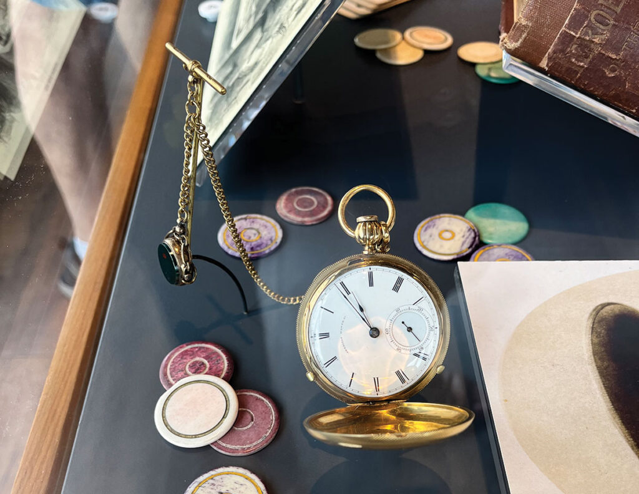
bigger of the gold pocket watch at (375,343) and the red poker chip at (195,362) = the gold pocket watch
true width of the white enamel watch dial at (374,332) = 5 centimetres
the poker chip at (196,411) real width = 4 centimetres
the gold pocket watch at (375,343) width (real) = 6 centimetres
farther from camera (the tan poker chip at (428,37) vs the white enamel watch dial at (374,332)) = the tan poker chip
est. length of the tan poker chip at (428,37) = 3 centimetres
